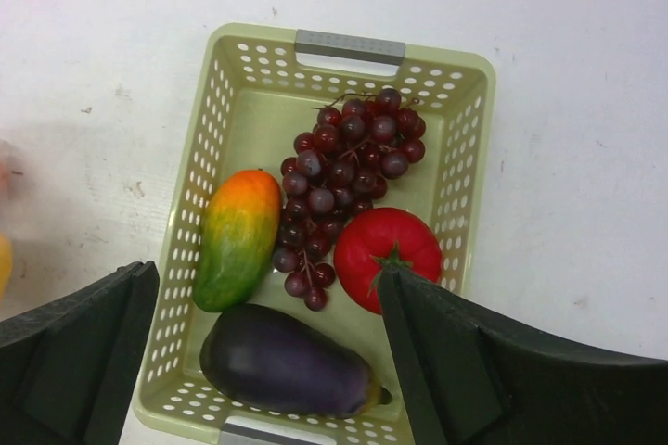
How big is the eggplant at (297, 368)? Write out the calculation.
True size ≈ 15.5 cm
Edge pixels: (205, 338), (390, 400)
Size in pixels = √((390 - 205)² + (400 - 338)²) = 195 px
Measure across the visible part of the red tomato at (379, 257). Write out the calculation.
True size ≈ 7.4 cm
Edge pixels: (340, 280), (429, 230)
Size in pixels = √((429 - 340)² + (280 - 230)²) = 102 px
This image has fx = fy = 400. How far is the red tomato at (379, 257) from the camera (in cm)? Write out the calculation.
Distance from the camera = focal length × true size / size in pixels = 400 × 7.4 / 102 = 29.0 cm
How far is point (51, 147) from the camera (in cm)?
39.4
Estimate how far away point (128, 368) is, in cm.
12.0
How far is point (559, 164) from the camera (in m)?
0.351
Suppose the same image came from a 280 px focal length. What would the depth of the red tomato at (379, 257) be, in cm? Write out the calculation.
Distance from the camera = focal length × true size / size in pixels = 280 × 7.4 / 102 = 20.3 cm
